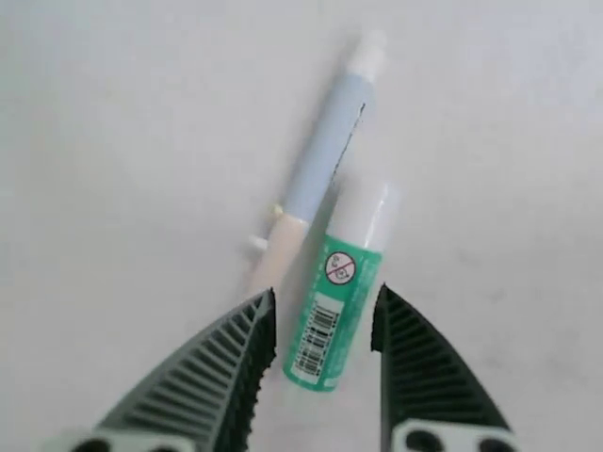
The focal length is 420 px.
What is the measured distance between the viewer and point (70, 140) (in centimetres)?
15.1

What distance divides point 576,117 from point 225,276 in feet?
0.423

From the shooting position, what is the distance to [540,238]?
143 mm

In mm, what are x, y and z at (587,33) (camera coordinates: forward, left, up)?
(139, -93, 63)

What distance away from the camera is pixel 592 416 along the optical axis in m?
0.146

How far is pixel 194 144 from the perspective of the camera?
0.485ft

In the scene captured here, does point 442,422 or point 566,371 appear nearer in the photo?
point 442,422

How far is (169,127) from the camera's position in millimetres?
148

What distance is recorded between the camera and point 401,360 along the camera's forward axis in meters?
0.097

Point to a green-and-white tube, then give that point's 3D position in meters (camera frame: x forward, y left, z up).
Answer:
[350,248], at (0.133, -0.015, -0.007)

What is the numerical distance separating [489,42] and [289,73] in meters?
0.067

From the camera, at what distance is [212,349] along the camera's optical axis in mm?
104

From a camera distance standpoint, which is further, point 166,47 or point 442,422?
point 166,47

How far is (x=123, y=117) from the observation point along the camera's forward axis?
5.87 inches

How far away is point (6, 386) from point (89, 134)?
100 mm

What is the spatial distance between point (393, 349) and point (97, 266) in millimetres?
109

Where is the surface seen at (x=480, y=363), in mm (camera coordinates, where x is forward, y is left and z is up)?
(147, -61, -47)
